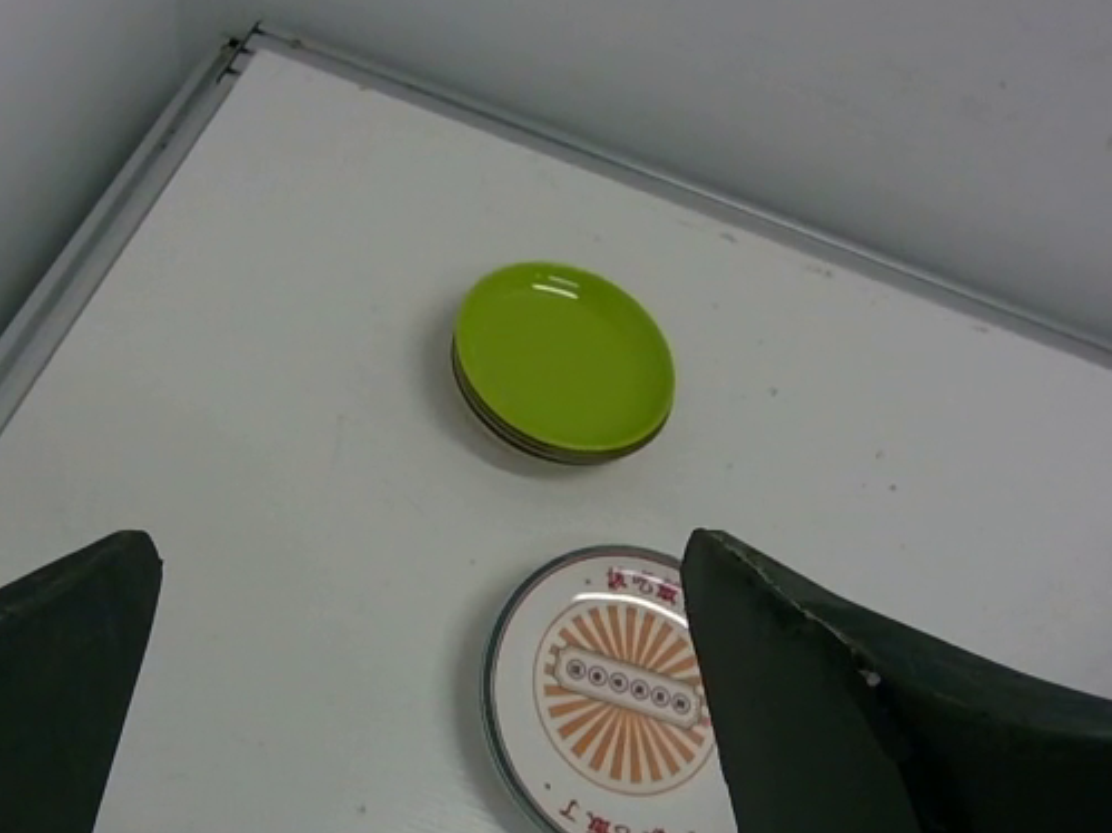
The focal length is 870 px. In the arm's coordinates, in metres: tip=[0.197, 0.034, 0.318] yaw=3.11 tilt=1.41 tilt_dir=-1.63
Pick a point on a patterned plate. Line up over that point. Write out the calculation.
Patterned plate: at (611, 698)
Spot straight below the gripper: (302, 810)
Error right in the picture ≈ 0.166 m
Error up in the picture ≈ 0.063 m
Picture right, in the arm's axes = (cos(yaw), sin(yaw)) = (cos(3.11), sin(3.11)) = (-1.000, 0.032)
Picture up, in the arm's axes = (-sin(yaw), cos(yaw)) = (-0.032, -1.000)
Move = error right × picture right + error up × picture up = 0.166 × (-1.000, 0.032) + 0.063 × (-0.032, -1.000) = (-0.168, -0.058) m
New position = tip + move = (0.197, 0.034) + (-0.168, -0.058) = (0.029, -0.024) m
Length of the move = √((-0.168)² + (-0.058)²) = 0.178 m
Lined up before the move (within 0.02 m)? 0.178 ≥ 0.02, so no
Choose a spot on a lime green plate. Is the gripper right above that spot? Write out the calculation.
Lime green plate: at (564, 348)
Spot straight below the gripper: (302, 810)
Error right in the picture ≈ 0.148 m
Error up in the picture ≈ 0.289 m
Picture right, in the arm's axes = (cos(yaw), sin(yaw)) = (cos(3.11), sin(3.11)) = (-1.000, 0.032)
Picture up, in the arm's axes = (-sin(yaw), cos(yaw)) = (-0.032, -1.000)
Move = error right × picture right + error up × picture up = 0.148 × (-1.000, 0.032) + 0.289 × (-0.032, -1.000) = (-0.157, -0.284) m
New position = tip + move = (0.197, 0.034) + (-0.157, -0.284) = (0.040, -0.250) m
Length of the move = √((-0.157)² + (-0.284)²) = 0.325 m
Lined up (within 0.02 m)? 0.325 ≥ 0.02, so no
